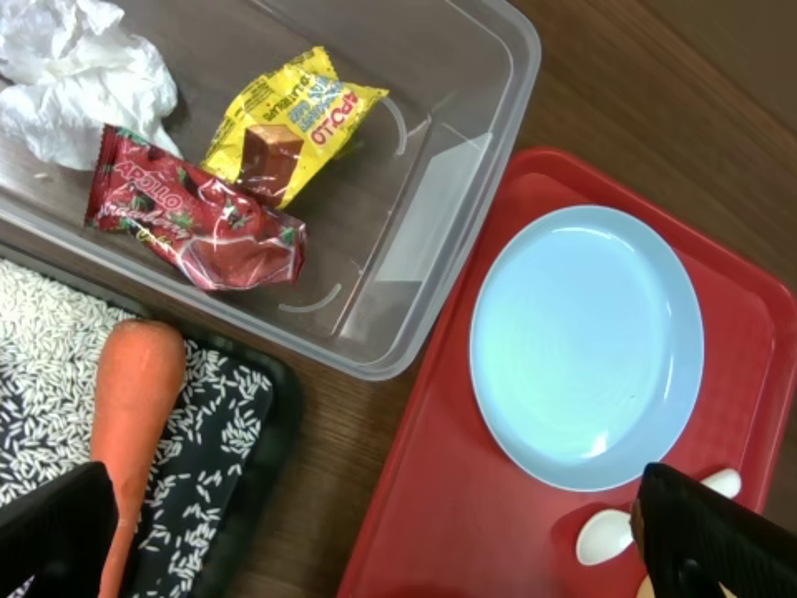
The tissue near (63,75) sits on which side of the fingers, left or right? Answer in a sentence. Horizontally, the tissue near (63,75) is offset from the gripper to the left.
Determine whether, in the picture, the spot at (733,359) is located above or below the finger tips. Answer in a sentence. The spot at (733,359) appears above the finger tips in the picture.
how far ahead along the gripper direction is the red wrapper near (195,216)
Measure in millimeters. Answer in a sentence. Depth-wise, along the approach, the red wrapper near (195,216) lies in front of the fingers by 184 mm.
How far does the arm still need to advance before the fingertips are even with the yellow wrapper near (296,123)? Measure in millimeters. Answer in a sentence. Along the tool axis, the yellow wrapper near (296,123) sits beyond the tool tip by 215 mm.
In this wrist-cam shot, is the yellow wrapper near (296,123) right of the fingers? no
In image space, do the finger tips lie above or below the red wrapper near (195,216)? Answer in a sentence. The finger tips appear below the red wrapper near (195,216) in the photo.
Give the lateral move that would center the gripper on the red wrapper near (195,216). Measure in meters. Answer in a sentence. Measured sideways from the fingers, the position of the red wrapper near (195,216) is 0.090 m left.
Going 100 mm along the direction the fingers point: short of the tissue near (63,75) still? yes
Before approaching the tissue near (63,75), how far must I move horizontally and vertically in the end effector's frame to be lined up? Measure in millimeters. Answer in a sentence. To center the tissue near (63,75) on the tool axis, the gripper moves 142 mm left and 57 mm up.
